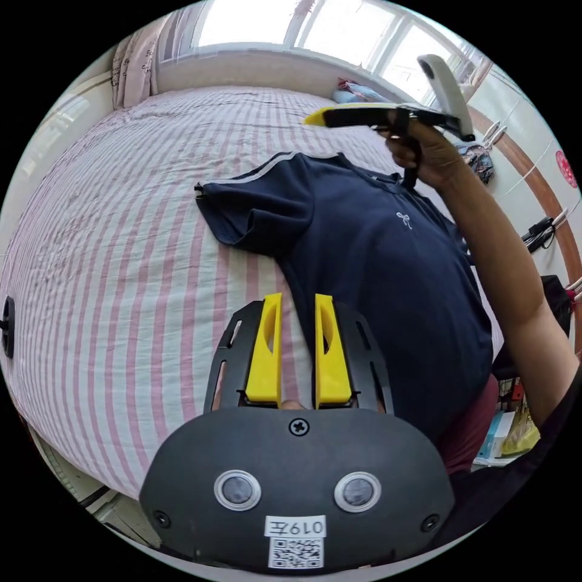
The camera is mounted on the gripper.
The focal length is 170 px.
Q1. Compute the norm of the vector from pixel column 423, row 279 to pixel column 298, row 353. (Unit: m)
A1. about 0.354 m

Q2. Does pixel column 423, row 279 appear closer to the camera than pixel column 298, row 353 in this picture? Answer yes or no.
A2. no

Q3. Length of the straight line joining pixel column 424, row 377 and pixel column 167, row 380 (m)?
A3. about 0.458 m

Q4. what depth is pixel column 167, row 380 at
(Unit: m)
A4. about 0.180 m

Q5. So how far is pixel column 388, row 310 from pixel column 342, row 233 (m)?
A5. about 0.176 m

